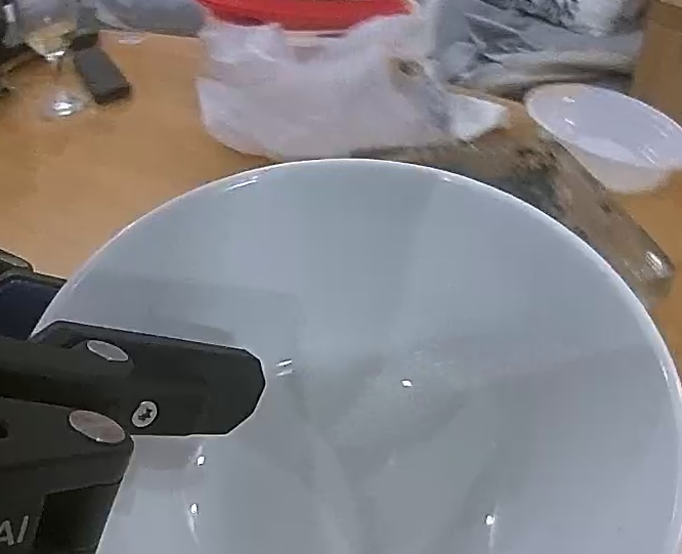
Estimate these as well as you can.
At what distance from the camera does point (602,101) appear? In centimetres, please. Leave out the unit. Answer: 51.2
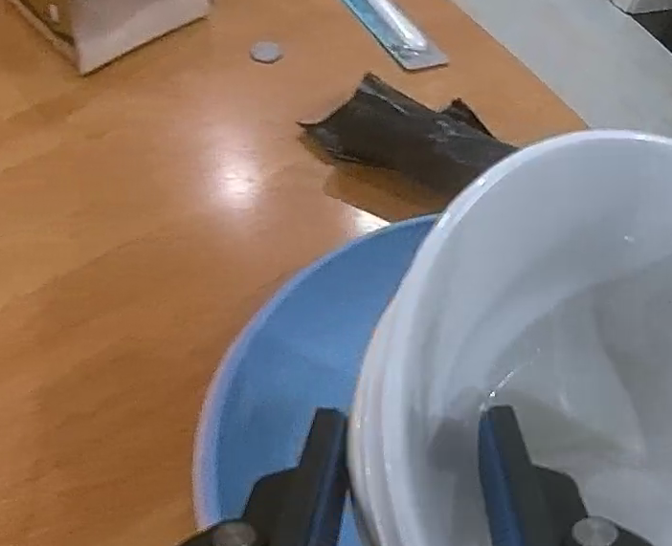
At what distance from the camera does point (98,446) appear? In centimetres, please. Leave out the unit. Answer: 21.5
